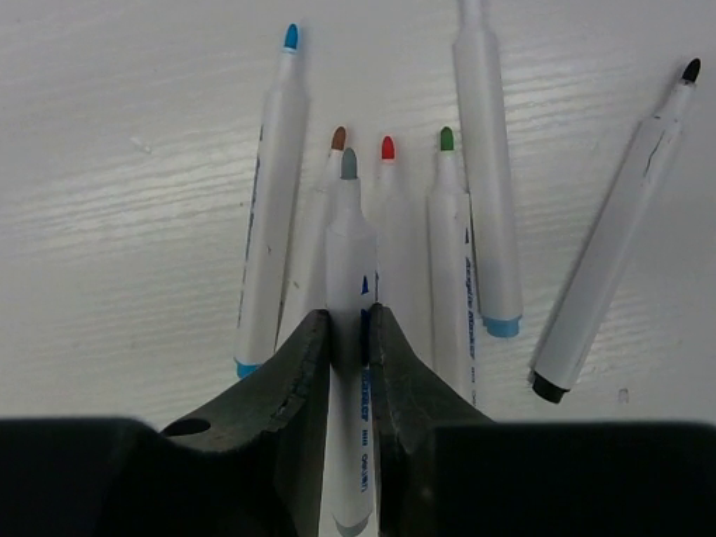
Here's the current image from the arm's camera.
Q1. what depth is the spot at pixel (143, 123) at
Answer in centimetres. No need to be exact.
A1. About 18 cm.

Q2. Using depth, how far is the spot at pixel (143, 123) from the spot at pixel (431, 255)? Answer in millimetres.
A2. 101 mm or so.

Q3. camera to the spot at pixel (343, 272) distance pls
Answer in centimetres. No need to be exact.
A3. It's 14 cm away.

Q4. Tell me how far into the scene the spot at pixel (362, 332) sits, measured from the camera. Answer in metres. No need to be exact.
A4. The depth is 0.14 m.

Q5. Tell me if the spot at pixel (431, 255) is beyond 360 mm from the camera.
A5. Nope.

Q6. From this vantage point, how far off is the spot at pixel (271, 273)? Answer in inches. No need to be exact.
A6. The depth is 7 in.

